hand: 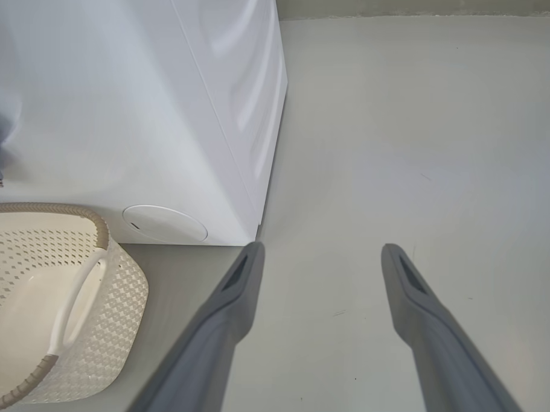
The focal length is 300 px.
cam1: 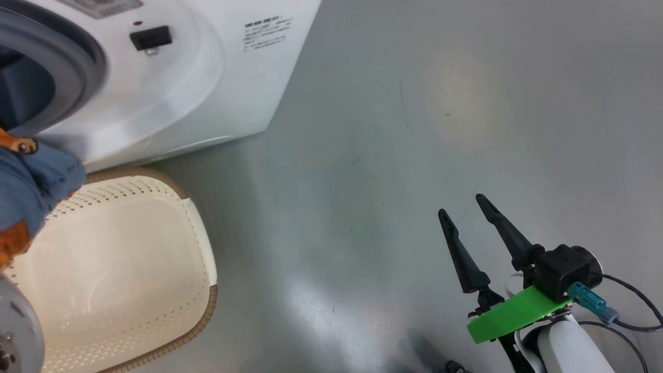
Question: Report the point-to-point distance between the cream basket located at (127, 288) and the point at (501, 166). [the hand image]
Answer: 58.1 centimeters

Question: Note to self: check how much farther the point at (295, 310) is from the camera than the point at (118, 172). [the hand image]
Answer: 6.3 centimeters

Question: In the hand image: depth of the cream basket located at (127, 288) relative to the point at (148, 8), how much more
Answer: 18.6 centimeters

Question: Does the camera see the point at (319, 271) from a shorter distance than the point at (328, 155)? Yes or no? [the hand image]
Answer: yes

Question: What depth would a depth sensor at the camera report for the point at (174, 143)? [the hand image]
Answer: 27.4 centimeters

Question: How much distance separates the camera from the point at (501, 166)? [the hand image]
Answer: 43.9 centimeters

